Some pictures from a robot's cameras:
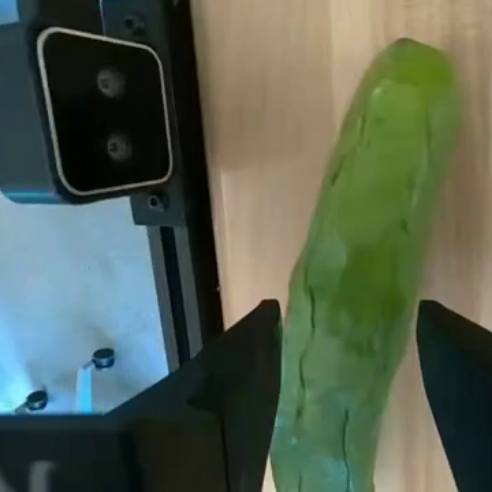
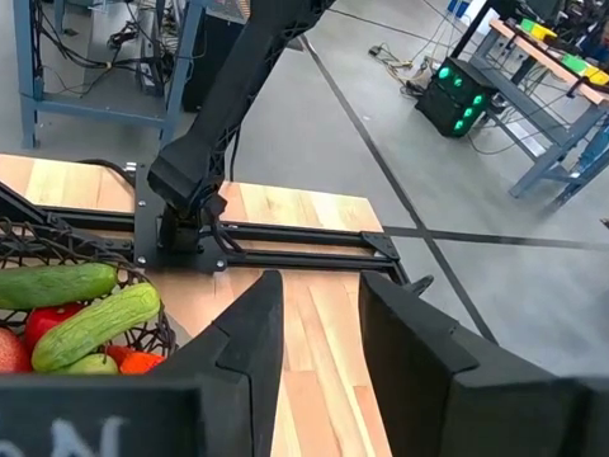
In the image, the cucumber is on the left.
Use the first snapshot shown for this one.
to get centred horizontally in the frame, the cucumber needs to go left.
